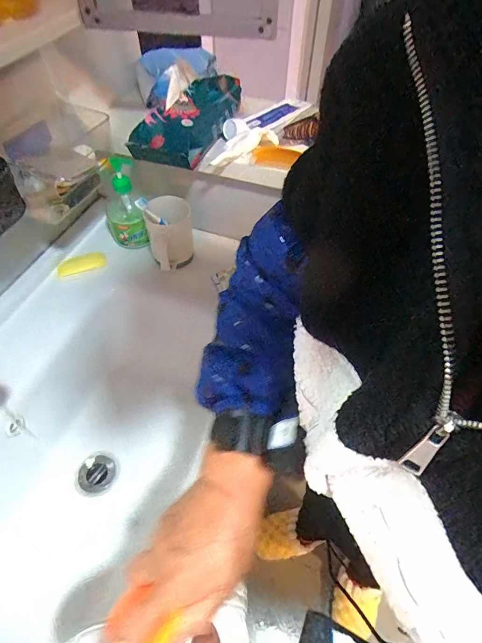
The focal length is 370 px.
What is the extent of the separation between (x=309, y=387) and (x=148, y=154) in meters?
0.449

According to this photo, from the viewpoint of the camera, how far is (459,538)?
0.570 feet

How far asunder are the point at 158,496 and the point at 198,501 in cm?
30.2

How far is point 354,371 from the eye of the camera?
0.242 metres

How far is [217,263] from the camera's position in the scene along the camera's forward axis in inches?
26.83

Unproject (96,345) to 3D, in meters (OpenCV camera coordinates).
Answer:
(-0.244, 0.041, 0.629)

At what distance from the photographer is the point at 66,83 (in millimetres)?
604

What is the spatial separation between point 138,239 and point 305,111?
0.390 metres

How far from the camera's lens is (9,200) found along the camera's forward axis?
0.486 metres

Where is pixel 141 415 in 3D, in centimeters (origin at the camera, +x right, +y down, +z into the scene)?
(-17.9, 17.0, 66.8)

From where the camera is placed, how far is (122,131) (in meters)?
0.638

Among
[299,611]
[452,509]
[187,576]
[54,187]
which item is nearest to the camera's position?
[452,509]

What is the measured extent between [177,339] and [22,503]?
1.125ft

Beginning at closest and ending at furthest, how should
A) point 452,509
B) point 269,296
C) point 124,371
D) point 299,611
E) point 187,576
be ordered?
point 452,509, point 187,576, point 269,296, point 124,371, point 299,611

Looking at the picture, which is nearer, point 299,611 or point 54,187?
point 54,187

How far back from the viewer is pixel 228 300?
0.364m

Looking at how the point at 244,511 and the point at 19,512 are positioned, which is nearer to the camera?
the point at 244,511

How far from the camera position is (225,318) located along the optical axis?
0.358 m

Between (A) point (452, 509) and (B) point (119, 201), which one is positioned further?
(B) point (119, 201)

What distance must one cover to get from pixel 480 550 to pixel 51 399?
0.592 m

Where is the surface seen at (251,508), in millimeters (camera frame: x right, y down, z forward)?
(9, 151, 299)

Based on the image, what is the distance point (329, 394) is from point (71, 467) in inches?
20.79

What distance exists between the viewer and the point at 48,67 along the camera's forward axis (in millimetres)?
513
